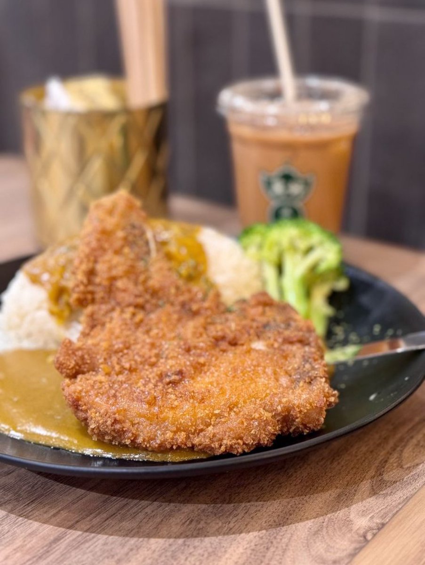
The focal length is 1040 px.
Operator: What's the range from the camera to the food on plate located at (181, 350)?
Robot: About 478 mm from the camera.
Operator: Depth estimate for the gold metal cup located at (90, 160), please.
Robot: Depth: 662 mm.
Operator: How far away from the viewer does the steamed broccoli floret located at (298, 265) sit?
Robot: The depth is 603 mm.
